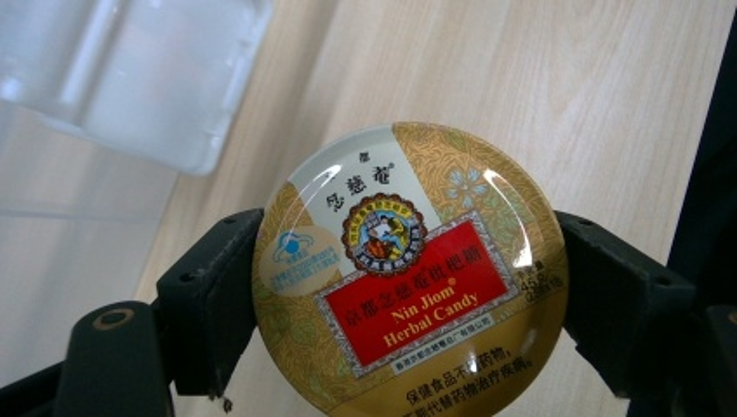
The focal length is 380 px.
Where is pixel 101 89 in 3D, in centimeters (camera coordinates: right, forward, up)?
(-7.3, 10.3, 3.3)

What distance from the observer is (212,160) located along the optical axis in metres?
0.130

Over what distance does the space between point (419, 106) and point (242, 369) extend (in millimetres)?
150

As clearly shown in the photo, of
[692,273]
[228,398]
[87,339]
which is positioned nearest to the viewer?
[87,339]

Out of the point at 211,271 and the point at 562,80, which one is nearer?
the point at 211,271

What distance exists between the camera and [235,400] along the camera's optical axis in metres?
0.174

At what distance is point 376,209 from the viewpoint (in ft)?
0.256

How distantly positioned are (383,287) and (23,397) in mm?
61

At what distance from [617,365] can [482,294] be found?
2.8 centimetres

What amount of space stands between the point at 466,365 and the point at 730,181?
272 mm

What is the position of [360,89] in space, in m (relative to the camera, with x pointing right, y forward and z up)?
(-0.004, 0.184, 0.058)

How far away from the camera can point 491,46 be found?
0.183m

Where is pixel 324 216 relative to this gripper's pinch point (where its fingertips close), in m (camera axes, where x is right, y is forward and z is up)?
(-0.019, -0.035, 0.006)

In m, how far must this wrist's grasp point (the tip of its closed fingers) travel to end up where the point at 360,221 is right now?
0.037

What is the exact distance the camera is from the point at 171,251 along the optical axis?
0.180 m

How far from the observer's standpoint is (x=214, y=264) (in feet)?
0.235

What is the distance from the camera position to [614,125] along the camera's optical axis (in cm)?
17.9

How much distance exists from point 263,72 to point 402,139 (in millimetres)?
133

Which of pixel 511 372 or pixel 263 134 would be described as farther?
pixel 263 134

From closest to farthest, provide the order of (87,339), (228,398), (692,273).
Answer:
(87,339), (228,398), (692,273)

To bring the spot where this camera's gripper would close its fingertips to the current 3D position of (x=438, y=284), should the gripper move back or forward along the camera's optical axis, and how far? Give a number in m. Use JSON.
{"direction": "back", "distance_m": 0.036}

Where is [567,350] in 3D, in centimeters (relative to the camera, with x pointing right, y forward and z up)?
(9.2, 17.3, -6.5)

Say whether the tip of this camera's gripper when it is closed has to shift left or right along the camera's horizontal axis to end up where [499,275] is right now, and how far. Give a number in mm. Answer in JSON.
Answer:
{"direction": "right", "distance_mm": 17}

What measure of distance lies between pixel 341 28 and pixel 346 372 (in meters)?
0.164

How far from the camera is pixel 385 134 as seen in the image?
0.079 meters

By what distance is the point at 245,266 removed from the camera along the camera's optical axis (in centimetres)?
8.3

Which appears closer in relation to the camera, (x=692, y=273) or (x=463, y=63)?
(x=463, y=63)
